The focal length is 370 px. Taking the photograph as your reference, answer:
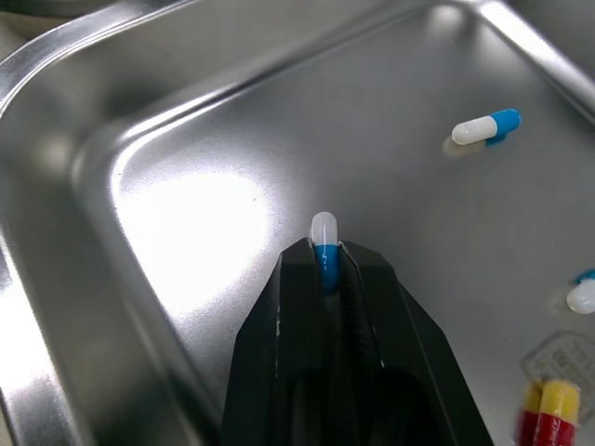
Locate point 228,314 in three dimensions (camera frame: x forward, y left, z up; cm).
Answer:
(10.2, 2.0, -2.5)

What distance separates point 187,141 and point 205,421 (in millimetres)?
84

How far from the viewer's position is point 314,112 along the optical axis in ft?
0.418

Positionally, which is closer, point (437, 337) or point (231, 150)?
point (437, 337)

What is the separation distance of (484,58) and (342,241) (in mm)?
98

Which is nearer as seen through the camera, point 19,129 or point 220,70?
point 19,129

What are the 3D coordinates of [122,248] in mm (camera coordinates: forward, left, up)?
(105, 51, -7)

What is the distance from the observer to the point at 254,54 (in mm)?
126

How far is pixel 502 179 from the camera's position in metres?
0.122

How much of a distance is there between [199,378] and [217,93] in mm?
91

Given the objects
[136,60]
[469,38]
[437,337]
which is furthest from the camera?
[469,38]

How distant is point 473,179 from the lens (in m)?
0.121

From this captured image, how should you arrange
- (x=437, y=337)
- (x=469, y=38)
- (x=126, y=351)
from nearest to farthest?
(x=437, y=337) < (x=126, y=351) < (x=469, y=38)

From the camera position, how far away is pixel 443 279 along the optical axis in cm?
10.8

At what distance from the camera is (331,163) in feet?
0.395

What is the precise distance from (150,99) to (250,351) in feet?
0.301

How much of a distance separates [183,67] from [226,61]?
0.047ft

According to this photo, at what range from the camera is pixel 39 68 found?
0.101 meters

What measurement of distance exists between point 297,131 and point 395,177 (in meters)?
0.037

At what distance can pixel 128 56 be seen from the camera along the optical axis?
4.37 inches

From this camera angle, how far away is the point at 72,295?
3.46 inches

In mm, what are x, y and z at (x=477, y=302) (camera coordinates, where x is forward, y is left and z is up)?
(106, -53, -23)

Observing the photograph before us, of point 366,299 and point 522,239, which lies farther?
point 522,239
